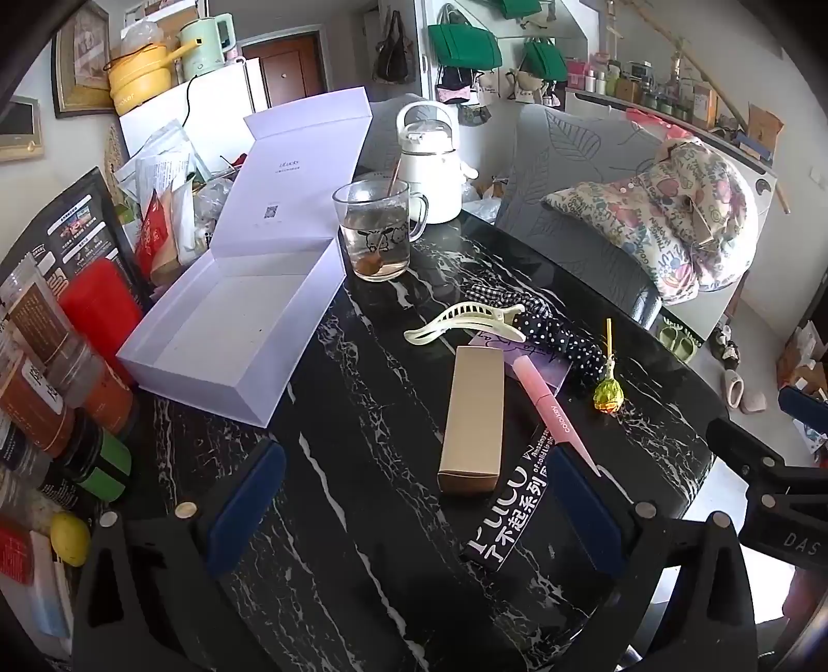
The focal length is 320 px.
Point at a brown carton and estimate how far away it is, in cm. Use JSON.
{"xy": [470, 463], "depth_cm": 17.5}
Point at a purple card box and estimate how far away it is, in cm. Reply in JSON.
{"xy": [553, 369], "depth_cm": 25.0}
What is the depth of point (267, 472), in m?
0.09
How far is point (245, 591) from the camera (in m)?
0.15
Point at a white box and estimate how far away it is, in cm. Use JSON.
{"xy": [222, 341], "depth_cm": 32.4}
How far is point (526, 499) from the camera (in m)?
0.18
